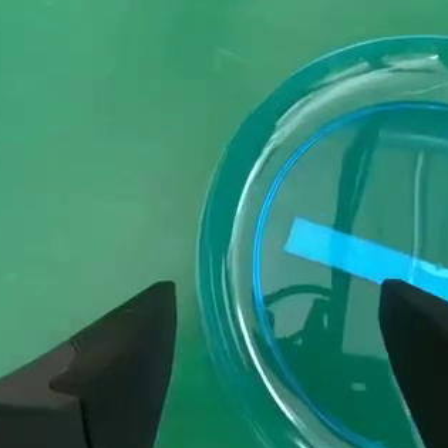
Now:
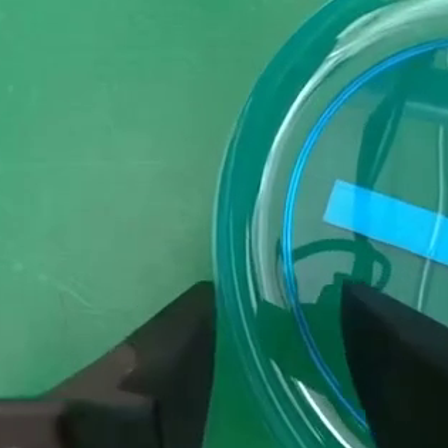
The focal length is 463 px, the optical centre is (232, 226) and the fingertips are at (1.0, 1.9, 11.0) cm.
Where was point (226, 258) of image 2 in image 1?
[207, 283]
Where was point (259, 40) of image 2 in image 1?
[233, 108]
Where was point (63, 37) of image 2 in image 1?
[74, 104]
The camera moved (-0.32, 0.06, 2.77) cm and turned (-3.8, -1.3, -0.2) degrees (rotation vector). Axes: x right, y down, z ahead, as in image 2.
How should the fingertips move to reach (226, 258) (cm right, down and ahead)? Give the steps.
Match in image 1: (207, 283)
Lens distortion: small
With the camera's turn undone = (207, 283) rotated by (3.8, 1.3, 0.2) degrees = (218, 252)
Shift in x = 218 − 226 = -8 px, too small to triangulate
Estimated depth ≈ 11.5 cm
Right of the camera = (x − centre x) × depth ÷ focal length = (226 − 232) × 11.5 ÷ 463 = -0.1 cm
Down from the camera = (y − centre y) × depth ÷ focal length = (258 − 226) × 11.5 ÷ 463 = 0.8 cm
From the fingertips = (right, down, depth) − fingertips = (-0.1, 0.8, 11.5) − (1.0, 1.9, 11.0) = (-1.1, -1.1, 0.5) cm
Between the fingers? maybe
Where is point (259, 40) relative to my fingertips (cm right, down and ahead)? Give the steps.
Match in image 1: (233, 108)
Lens distortion: small
With the camera's turn undone = (233, 108) rotated by (3.8, 1.3, 0.2) degrees = (244, 75)
Shift in y = 75 − 40 = 35 px
Pixels from centre = 75 − 226 = -151 px
Depth = (focal length × move down − pixels from centre × move ahead) ÷ shift = (463 × 0.06 − (-151) × 2.77) ÷ 35 = (27.78 − (-418.27)) ÷ 35 = 446.05 ÷ 35 = 12.7 cm
Right of the camera = (x − centre x) × depth ÷ focal length = (259 − 232) × 12.7 ÷ 463 = 0.7 cm
Down from the camera = (y − centre y) × depth ÷ focal length = (40 − 226) × 12.7 ÷ 463 = -5.1 cm
From the fingertips = (right, down, depth) − fingertips = (0.7, -5.1, 12.7) − (1.0, 1.9, 11.0) = (-0.3, -7.0, 1.7) cm
Between the fingers? no
